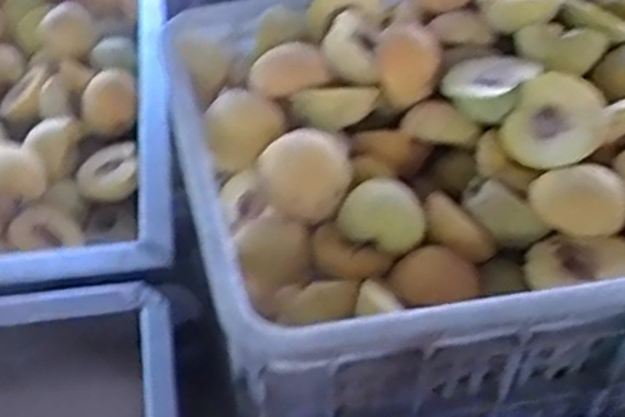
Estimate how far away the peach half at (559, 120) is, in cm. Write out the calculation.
Endpoints: (501, 124), (607, 124)
Physical size: about 7.3 cm
Size in the image = 607 - 501 = 106 px
Focal length: about 840 px
Depth = focal length * physical size / size in the image = 840 * 7.3 / 106 = 57.8 cm
